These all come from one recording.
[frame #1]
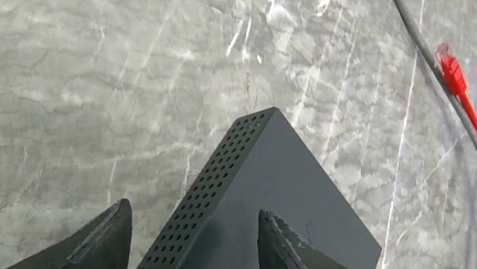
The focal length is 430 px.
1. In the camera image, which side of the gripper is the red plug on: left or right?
right
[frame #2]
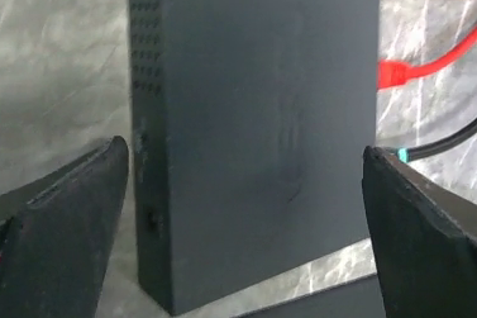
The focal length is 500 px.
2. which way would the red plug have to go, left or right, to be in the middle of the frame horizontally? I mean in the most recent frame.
left
